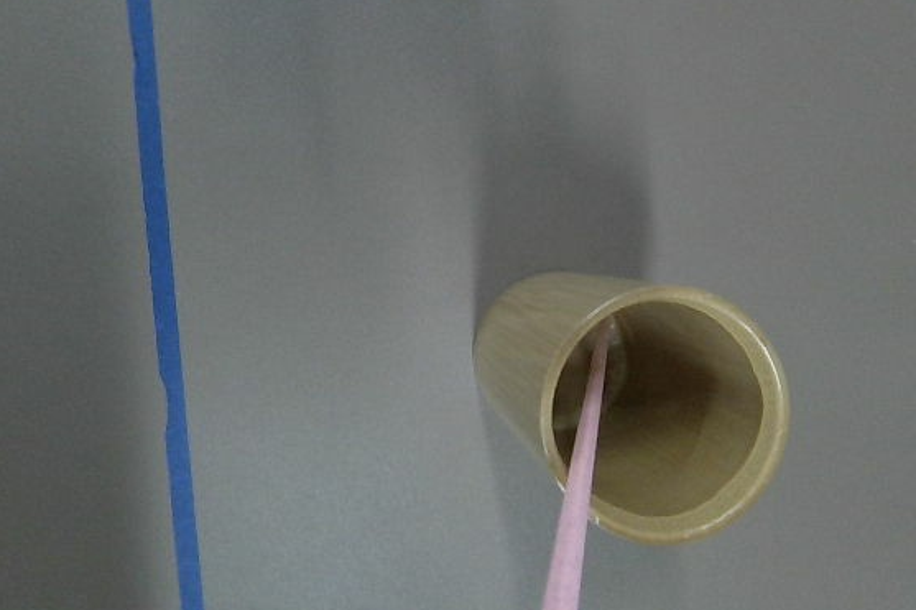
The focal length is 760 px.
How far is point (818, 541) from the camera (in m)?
0.385
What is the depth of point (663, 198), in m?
0.364
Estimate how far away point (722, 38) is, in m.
0.363
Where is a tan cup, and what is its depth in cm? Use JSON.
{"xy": [696, 403], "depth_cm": 28.4}
